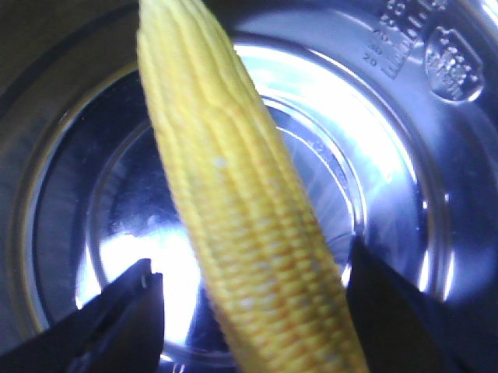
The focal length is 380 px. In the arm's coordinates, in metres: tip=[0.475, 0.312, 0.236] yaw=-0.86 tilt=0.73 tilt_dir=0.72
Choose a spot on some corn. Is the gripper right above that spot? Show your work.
Corn: pixel (240, 217)
Spot straight below the gripper: (256, 282)
Gap right in the picture ≈ -0.003 m
Gap up in the picture ≈ 0.015 m
Picture right, in the arm's axes = (cos(yaw), sin(yaw)) = (cos(-0.86), sin(-0.86)) = (0.652, -0.758)
Picture up, in the arm's axes = (-sin(yaw), cos(yaw)) = (0.758, 0.652)
Move = gap right × picture right + gap up × picture up = -0.003 × (0.652, -0.758) + 0.015 × (0.758, 0.652) = (0.009, 0.012) m
New position = tip + move = (0.475, 0.312) + (0.009, 0.012) = (0.484, 0.324) m
Length of the move = √(0.009² + 0.012²) = 0.015 m
Lined up (within 0.02 m)? 0.015 < 0.02, so yes
